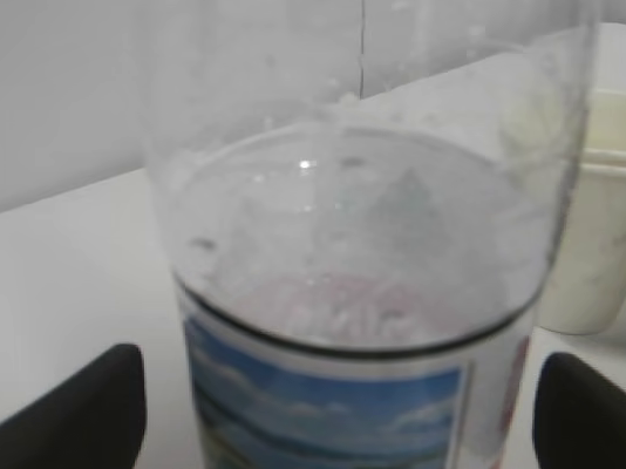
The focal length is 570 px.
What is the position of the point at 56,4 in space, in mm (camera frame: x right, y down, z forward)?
(-141, -127, 325)

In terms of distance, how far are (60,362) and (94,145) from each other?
0.191 metres

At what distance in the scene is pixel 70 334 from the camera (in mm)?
231

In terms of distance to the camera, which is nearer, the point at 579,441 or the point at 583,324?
the point at 579,441

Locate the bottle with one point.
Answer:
(359,312)

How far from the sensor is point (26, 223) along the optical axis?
29.0cm

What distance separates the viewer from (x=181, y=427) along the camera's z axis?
7.91 inches

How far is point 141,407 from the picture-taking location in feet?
0.381

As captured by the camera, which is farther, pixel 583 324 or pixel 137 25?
pixel 137 25

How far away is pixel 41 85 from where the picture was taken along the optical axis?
0.339 meters

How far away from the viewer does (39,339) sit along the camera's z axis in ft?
0.747

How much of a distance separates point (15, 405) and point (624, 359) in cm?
24.6

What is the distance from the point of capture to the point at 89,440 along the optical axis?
9.5 cm

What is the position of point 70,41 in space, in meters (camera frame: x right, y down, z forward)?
(-0.139, -0.111, 0.339)

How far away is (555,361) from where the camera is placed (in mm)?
110

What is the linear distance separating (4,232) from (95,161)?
107 millimetres

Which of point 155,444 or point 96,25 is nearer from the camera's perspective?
point 155,444

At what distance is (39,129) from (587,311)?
0.314 meters
